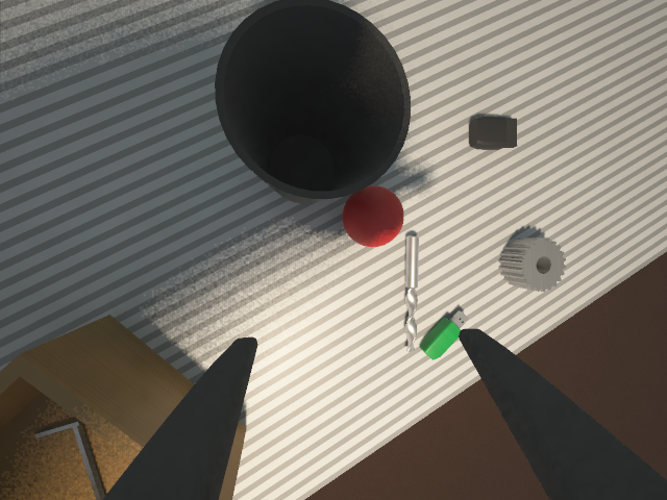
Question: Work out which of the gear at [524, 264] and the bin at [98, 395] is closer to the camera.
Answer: the bin

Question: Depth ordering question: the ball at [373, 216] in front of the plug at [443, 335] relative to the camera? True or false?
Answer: true

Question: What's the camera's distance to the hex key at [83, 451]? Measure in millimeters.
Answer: 177 millimeters

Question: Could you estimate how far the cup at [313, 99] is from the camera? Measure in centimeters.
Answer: 15.5 centimeters

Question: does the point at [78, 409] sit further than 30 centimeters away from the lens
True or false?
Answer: false

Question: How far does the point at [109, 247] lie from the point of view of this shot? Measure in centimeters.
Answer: 18.1 centimeters

